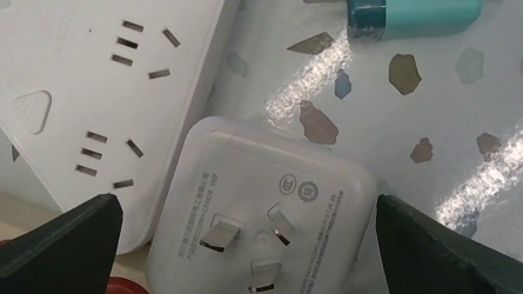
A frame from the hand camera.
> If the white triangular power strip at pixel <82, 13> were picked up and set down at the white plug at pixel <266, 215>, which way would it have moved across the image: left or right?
Right.
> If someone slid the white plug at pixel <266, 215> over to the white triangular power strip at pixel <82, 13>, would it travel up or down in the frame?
Up.
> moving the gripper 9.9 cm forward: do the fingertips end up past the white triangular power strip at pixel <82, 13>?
Yep.
